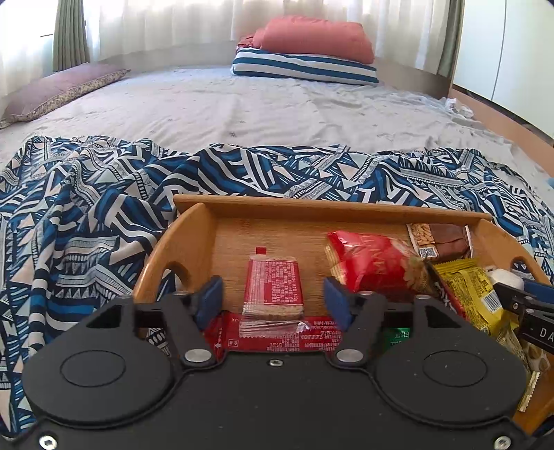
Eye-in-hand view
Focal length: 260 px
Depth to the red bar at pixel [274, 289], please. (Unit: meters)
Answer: 0.155 m
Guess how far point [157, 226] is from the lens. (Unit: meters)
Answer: 0.216 m
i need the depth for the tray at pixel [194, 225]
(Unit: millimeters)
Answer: 193 mm
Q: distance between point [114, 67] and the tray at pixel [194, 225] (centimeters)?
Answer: 140.4 cm
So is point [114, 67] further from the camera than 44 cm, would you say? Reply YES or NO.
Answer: YES
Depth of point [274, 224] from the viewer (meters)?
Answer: 0.226 m
